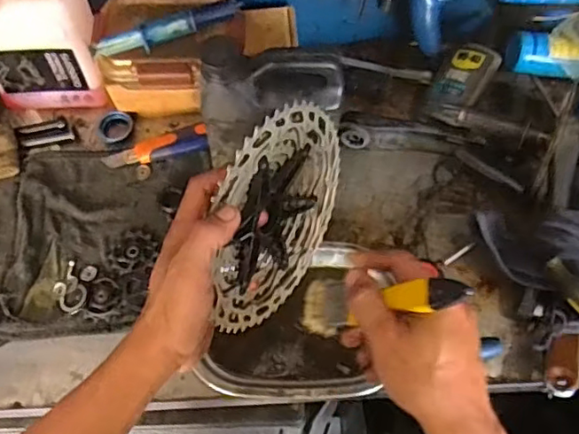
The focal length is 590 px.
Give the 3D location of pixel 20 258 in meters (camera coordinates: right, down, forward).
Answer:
(-0.281, 0.043, 0.612)

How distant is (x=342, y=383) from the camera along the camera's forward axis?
0.545m

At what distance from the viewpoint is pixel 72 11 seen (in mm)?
574

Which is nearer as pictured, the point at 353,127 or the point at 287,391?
the point at 287,391

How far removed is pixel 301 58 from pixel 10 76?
33.7 centimetres

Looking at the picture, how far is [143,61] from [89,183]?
16.1cm

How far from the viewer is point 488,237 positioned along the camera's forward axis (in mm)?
589

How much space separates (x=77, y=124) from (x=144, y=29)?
0.592ft

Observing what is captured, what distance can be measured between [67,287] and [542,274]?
0.467 meters

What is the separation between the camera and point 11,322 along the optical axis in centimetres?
58.0

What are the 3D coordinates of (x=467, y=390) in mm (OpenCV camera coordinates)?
(114, 111, 385)

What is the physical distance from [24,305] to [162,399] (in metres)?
0.172

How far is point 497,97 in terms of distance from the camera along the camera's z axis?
69.1cm

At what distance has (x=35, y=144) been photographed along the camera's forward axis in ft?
2.221

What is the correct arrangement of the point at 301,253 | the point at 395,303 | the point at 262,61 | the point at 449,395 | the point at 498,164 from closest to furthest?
the point at 449,395 < the point at 395,303 < the point at 262,61 < the point at 301,253 < the point at 498,164

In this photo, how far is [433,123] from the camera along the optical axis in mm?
669

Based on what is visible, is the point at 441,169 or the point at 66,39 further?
the point at 441,169

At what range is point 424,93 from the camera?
0.712 meters

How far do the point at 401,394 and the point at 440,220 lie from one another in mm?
287

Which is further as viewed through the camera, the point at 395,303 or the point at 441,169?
the point at 441,169

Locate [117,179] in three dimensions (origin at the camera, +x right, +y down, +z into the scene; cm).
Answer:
(-19.3, -4.2, 66.0)

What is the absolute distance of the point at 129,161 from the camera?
661mm

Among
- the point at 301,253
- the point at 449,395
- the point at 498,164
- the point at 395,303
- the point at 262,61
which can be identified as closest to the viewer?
the point at 449,395
